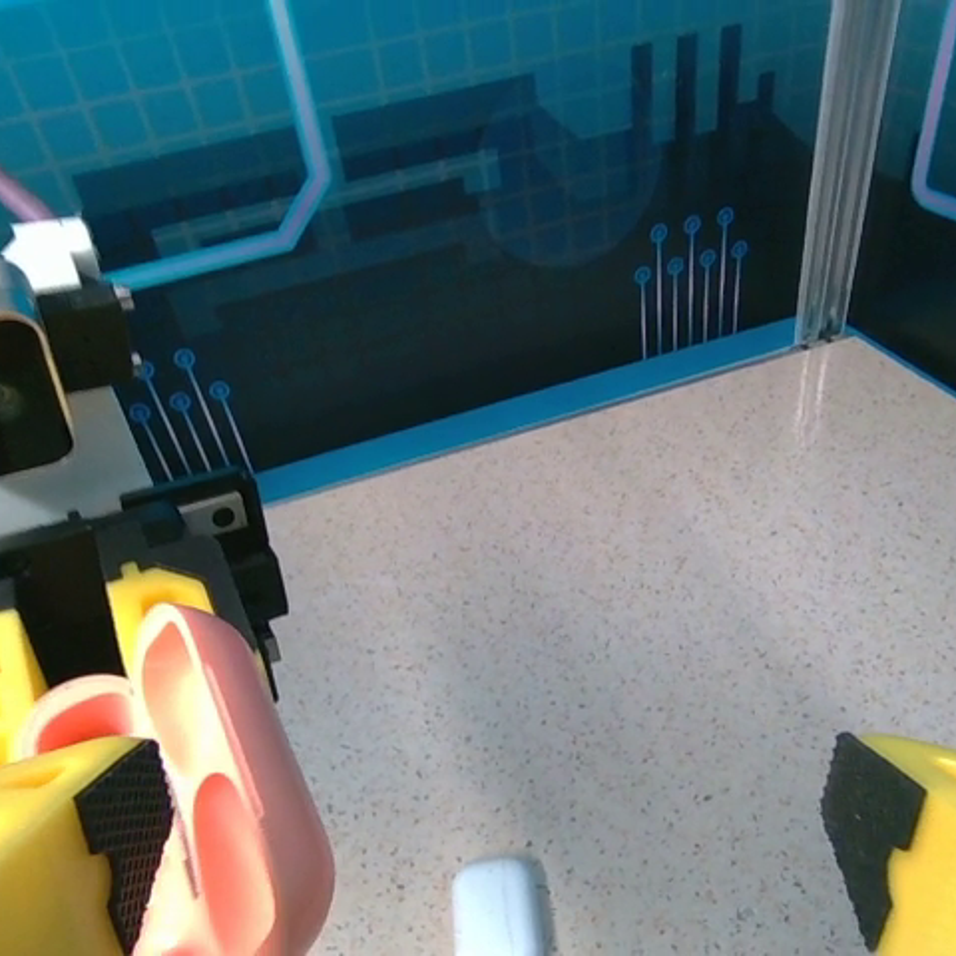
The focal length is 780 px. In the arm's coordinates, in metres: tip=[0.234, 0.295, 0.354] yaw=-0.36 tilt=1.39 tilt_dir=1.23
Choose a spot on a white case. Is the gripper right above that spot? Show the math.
White case: at (504, 915)
Going straight down, the gripper lands: below the image
Error right in the image ≈ -0.029 m
Error up in the image ≈ 0.128 m
Image right, in the arm's axes = (cos(yaw), sin(yaw)) = (cos(-0.36), sin(-0.36)) = (0.936, -0.352)
Image up, in the arm's axes = (-sin(yaw), cos(yaw)) = (0.352, 0.936)
Move = error right · image right + error up · image up = -0.029 · (0.936, -0.352) + 0.128 · (0.352, 0.936) = (0.018, 0.130) m
New position = tip + move = (0.234, 0.295) + (0.018, 0.130) = (0.252, 0.425) m
Distance to move = √(0.018² + 0.130²) = 0.131 m
Lined up (within 0.02 m)? 0.131 ≥ 0.02, so no
